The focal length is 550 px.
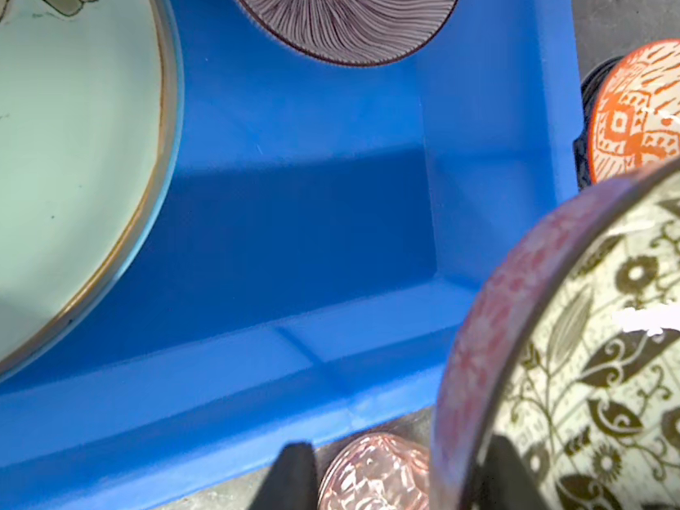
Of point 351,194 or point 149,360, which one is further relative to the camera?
point 351,194

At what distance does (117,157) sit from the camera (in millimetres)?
199

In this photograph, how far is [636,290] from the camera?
0.133 m

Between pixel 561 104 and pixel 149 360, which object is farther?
pixel 149 360

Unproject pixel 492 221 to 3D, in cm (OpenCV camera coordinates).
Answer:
(7.1, -1.5, 25.2)

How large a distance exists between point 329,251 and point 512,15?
135 millimetres

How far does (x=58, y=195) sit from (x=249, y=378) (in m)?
0.089

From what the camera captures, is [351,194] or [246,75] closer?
[246,75]

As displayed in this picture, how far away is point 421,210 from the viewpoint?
29.5 centimetres

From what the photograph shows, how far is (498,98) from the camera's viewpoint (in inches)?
9.10

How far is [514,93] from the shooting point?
0.726 ft

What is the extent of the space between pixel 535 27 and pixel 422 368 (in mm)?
129

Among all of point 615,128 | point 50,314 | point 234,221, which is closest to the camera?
point 50,314

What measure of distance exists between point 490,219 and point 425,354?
0.076 metres

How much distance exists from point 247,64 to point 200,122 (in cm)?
3.3

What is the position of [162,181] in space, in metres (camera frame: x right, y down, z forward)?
(-0.063, -0.026, 0.204)

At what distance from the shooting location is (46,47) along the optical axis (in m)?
0.194

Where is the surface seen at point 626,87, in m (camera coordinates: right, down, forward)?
(0.157, -0.085, 0.280)

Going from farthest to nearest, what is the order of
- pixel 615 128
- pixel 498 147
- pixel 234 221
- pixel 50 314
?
pixel 615 128 → pixel 234 221 → pixel 498 147 → pixel 50 314

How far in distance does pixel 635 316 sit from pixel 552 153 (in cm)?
9.1

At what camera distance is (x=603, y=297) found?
132 mm

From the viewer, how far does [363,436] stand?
301mm

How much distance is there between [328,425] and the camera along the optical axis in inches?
7.22
